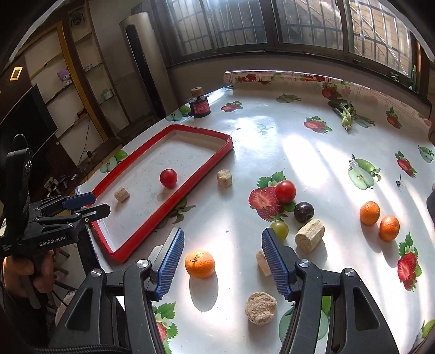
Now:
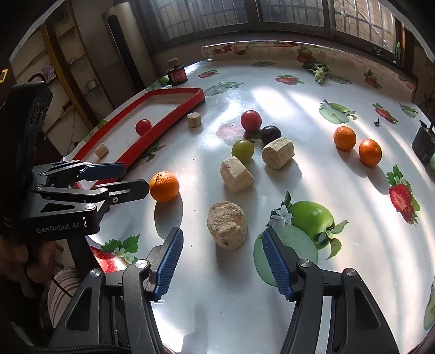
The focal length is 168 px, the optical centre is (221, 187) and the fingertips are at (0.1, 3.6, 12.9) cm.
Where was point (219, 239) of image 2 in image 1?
[255, 323]
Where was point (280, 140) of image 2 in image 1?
[314, 226]
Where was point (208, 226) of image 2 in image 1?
[247, 313]
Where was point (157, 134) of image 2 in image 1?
[184, 192]
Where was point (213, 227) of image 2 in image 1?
[251, 315]
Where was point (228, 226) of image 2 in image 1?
[264, 315]
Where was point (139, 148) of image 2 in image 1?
[167, 208]
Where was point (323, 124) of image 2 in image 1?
[351, 191]
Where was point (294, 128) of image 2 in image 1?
[325, 199]
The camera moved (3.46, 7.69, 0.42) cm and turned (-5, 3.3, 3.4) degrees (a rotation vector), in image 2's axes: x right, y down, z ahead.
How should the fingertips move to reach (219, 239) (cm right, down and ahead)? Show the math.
Match in image 1: (255, 323)
Lens distortion: too large to triangulate
Depth by eye ≈ 13.0 cm
Right of the camera ≈ -0.2 cm
Down from the camera ≈ 4.2 cm
Offset = (right, down, depth) - fingertips = (-0.2, 4.2, 13.0) - (0.1, 3.6, 12.9) = (-0.3, 0.6, 0.1) cm
Between the fingers? yes
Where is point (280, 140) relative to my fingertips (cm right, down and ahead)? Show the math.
Match in image 1: (314, 226)
Lens distortion: too large to triangulate
Depth by eye ≈ 17.8 cm
Right of the camera ≈ 6.6 cm
Down from the camera ≈ -5.3 cm
Offset = (right, down, depth) - fingertips = (6.6, -5.3, 17.8) - (0.1, 3.6, 12.9) = (6.5, -8.9, 4.9) cm
Between the fingers? no
